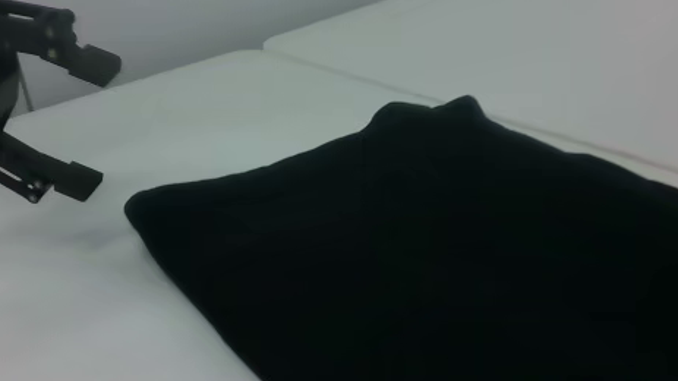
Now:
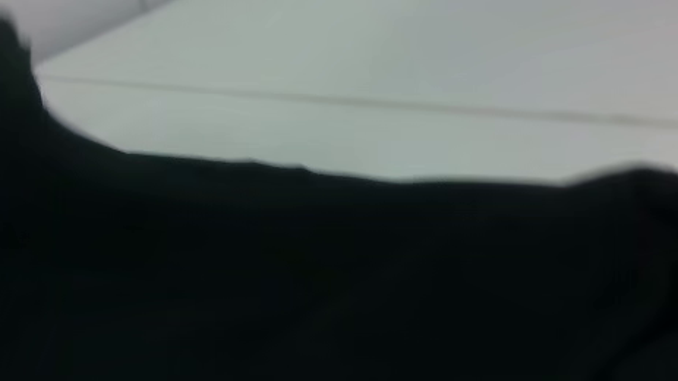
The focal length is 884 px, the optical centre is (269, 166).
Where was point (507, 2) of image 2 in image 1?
out of view
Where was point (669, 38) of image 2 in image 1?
out of view
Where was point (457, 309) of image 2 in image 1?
out of view
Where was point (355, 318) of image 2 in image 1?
out of view
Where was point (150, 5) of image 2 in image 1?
out of view
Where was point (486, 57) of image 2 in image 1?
out of view
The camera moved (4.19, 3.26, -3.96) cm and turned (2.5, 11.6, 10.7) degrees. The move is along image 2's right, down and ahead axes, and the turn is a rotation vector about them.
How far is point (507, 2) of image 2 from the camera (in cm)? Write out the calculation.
Match in image 1: out of view, so can't triangulate
Depth by eye ≈ 68.8 cm
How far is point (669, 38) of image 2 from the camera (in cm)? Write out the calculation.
Match in image 1: out of view, so can't triangulate
Depth by eye ≈ 53.5 cm
